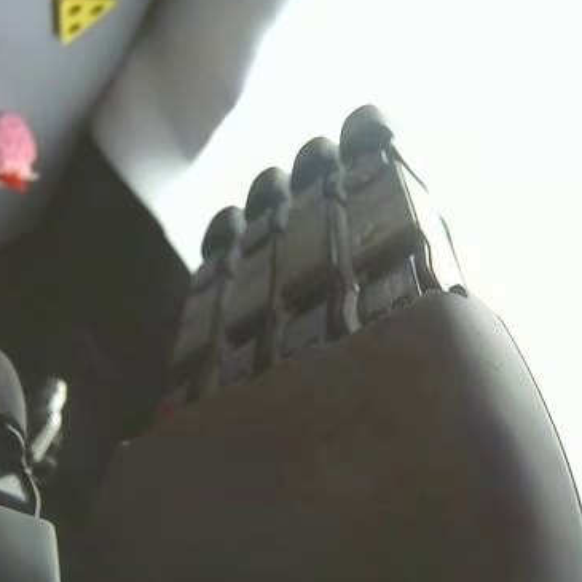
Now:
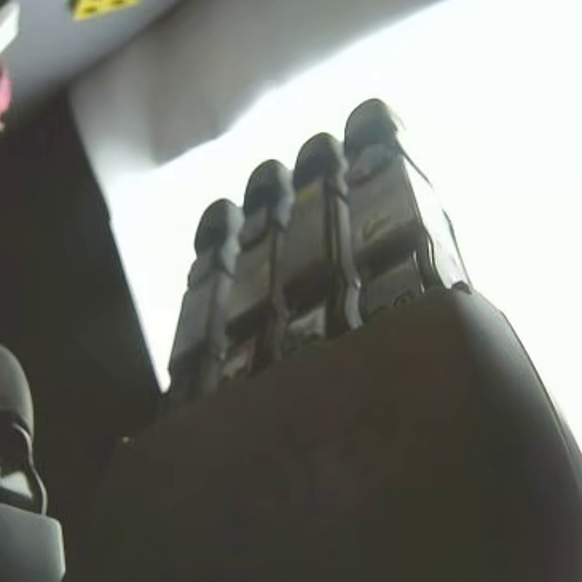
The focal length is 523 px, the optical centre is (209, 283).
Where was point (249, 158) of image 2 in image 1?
[274, 113]
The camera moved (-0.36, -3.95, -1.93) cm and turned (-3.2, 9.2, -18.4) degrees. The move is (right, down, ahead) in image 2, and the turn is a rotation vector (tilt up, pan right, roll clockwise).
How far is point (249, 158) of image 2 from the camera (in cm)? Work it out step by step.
In image 1: (274, 113)
Lens distortion: small
Without the rotation = (274, 113) rotated by (3.2, -9.2, 18.4) degrees = (247, 100)
Shift in y = 100 − 158 = -58 px
Pixels from centre = 100 − 283 = -183 px
Depth = (focal length × move down − pixels from centre × move ahead) / shift = (523 × (-3.95) − (-183) × (-1.93)) / (-58) = (-2065.85 − 353.19) / (-58) = -2419.04 / (-58) = 41.7 cm
